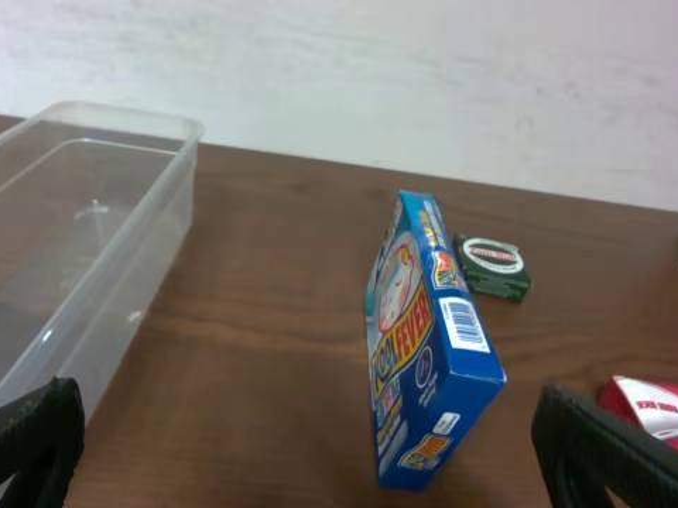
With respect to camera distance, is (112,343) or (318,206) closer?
(112,343)

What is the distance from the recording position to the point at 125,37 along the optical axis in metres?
0.515

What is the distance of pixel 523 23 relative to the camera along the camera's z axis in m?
0.522

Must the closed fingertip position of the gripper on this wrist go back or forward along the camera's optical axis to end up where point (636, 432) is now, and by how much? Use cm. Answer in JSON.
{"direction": "back", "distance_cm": 2.2}

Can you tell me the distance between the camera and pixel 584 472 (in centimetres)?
8.0

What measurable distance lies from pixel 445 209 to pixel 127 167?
35.3 cm

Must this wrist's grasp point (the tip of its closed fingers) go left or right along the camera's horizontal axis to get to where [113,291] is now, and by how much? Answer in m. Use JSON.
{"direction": "left", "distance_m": 0.119}

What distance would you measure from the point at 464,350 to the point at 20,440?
17.9 centimetres

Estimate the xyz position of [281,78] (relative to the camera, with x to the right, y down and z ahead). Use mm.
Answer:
(-70, -212, 547)

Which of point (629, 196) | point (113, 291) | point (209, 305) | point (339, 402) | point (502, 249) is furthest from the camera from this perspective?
point (629, 196)

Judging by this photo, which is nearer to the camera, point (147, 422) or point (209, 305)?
point (147, 422)

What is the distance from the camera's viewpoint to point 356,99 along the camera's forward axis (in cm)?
56.4

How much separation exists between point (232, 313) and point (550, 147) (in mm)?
477

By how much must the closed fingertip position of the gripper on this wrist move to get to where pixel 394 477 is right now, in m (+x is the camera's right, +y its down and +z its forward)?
(0.037, 0.088, 0.159)

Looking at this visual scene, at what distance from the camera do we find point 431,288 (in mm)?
250

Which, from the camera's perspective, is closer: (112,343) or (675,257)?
(112,343)

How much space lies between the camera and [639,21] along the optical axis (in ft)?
1.733

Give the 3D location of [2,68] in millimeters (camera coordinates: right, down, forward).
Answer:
(-414, -229, 529)

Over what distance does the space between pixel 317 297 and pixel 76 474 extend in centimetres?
21.0

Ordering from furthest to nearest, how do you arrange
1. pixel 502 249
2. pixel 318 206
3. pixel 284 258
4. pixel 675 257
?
pixel 675 257
pixel 318 206
pixel 502 249
pixel 284 258

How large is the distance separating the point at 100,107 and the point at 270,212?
187mm

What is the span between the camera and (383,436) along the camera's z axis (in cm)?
26.9

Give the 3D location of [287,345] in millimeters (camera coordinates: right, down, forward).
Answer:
(-38, 67, 334)

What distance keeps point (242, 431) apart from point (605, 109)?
57.3 cm

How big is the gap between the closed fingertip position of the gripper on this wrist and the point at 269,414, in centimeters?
20.3

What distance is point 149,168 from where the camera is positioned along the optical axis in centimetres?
40.0

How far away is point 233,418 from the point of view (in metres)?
0.277
